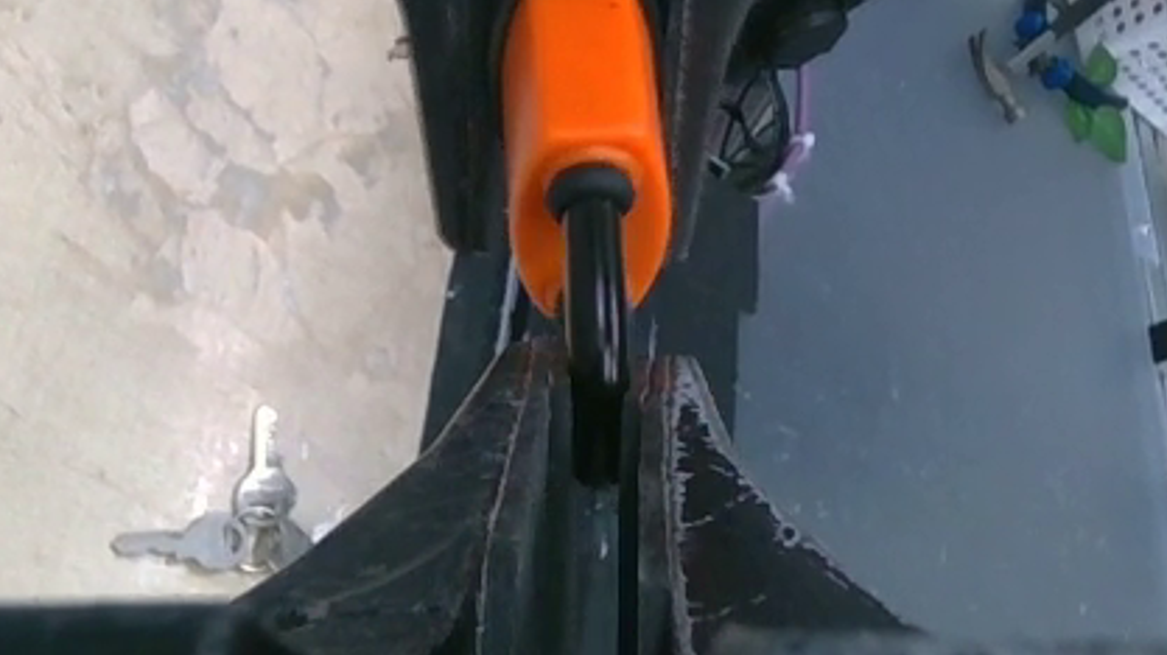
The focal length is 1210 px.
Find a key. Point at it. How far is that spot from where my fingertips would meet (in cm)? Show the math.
Where the fingertips would meet: pixel (610, 373), depth ≈ 14.8 cm
Key: pixel (205, 544), depth ≈ 37.4 cm
Forward = object depth − fingertip depth = 37.4 − 14.8 = 22.6 cm
Right of the fingertips ≈ -13.7 cm
Down from the fingertips ≈ 9.1 cm
Total distance = √(forward² + right² + down²) = √(22.6² + (-13.7)² + 9.1²) = 28.0 cm
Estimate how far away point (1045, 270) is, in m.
0.79
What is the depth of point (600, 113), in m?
0.14
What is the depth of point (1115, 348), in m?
0.81
